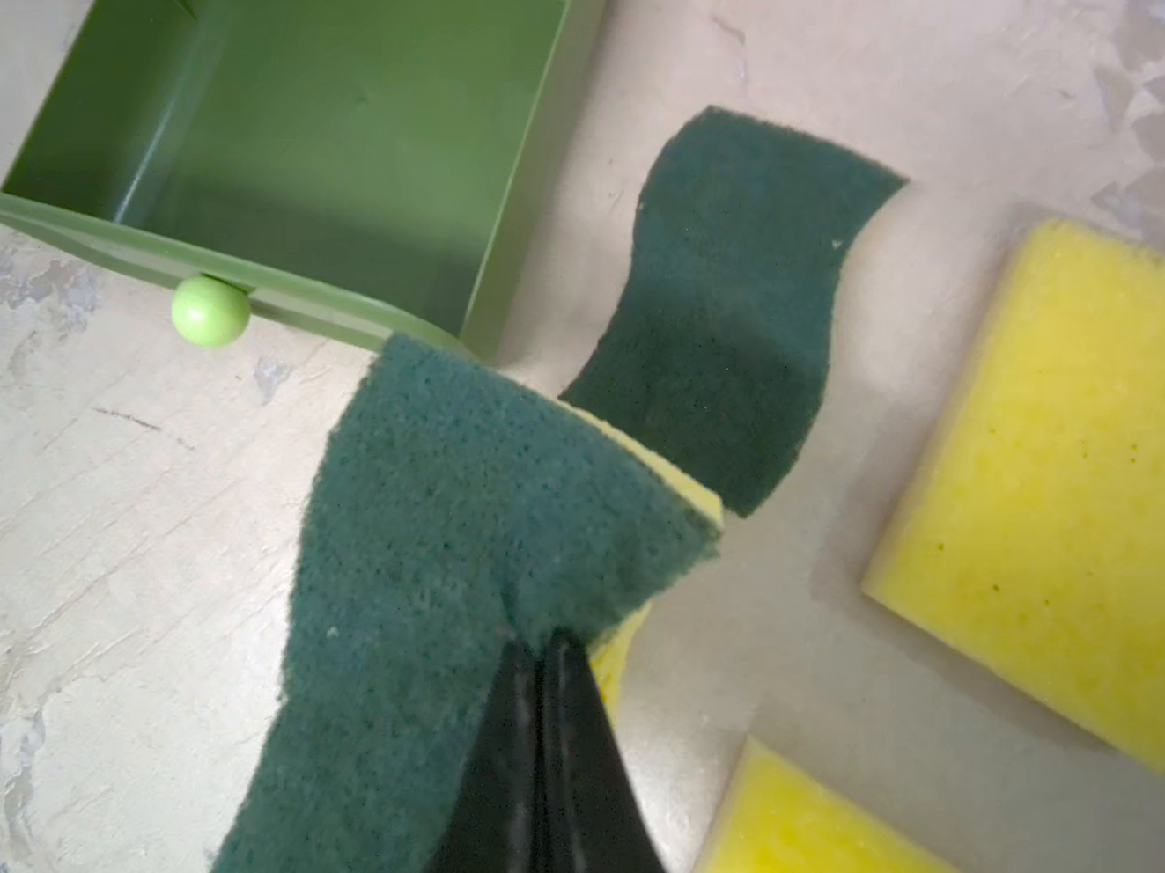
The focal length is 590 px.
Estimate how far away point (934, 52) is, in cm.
21.5
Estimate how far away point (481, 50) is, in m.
0.251
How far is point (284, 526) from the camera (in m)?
0.219
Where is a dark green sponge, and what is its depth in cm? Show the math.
Position in the image: (706, 370)
Edge pixels: (631, 269), (828, 345)
Apparent span = sqrt((828 - 631)^2 + (345 - 269)^2) = 211 px
Physical span ≈ 6.2 cm
Distance = focal length * physical span / apparent span = 590 * 6.2 / 211 = 17.3 cm
